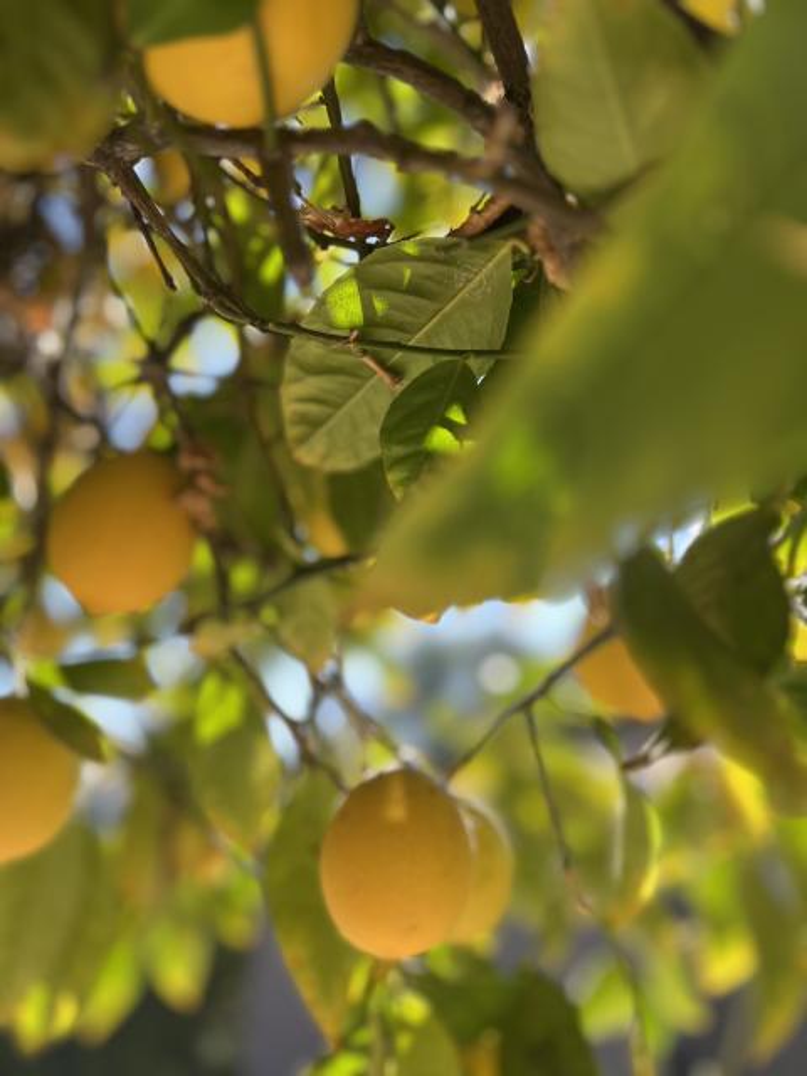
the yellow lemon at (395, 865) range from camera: 31.6 inches
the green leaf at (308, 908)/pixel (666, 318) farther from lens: the green leaf at (308, 908)
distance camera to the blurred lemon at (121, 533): 35.3 inches
